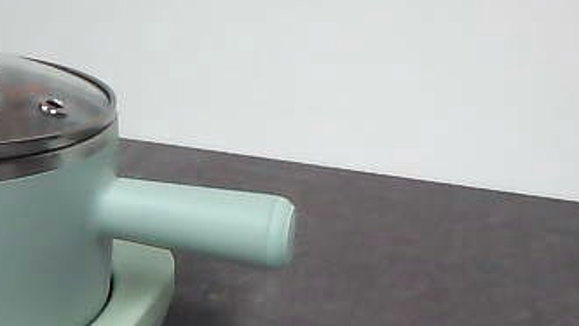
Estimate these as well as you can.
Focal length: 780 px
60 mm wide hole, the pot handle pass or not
yes
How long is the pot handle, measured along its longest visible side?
83 mm
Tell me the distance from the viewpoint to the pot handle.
320 mm
